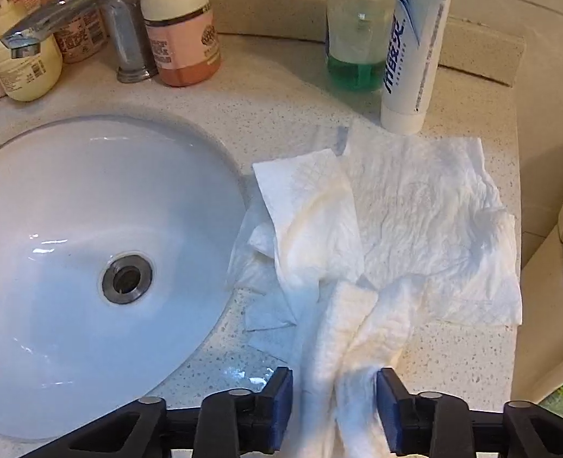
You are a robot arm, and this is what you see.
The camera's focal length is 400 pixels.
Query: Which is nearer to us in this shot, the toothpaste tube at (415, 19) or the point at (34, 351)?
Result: The toothpaste tube at (415, 19) sits closer.
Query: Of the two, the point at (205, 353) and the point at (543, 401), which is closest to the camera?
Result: The point at (205, 353) is in front.
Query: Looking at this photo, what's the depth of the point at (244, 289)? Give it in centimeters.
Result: The depth is 21.5 centimeters.
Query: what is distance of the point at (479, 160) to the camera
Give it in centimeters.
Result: That's 24.3 centimeters.
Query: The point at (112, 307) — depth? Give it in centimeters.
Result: The depth is 40.0 centimeters.
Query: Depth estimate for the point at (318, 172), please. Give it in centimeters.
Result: Roughly 23.0 centimeters from the viewpoint.
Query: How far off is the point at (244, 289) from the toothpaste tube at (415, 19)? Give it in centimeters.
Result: It comes to 18.1 centimeters.
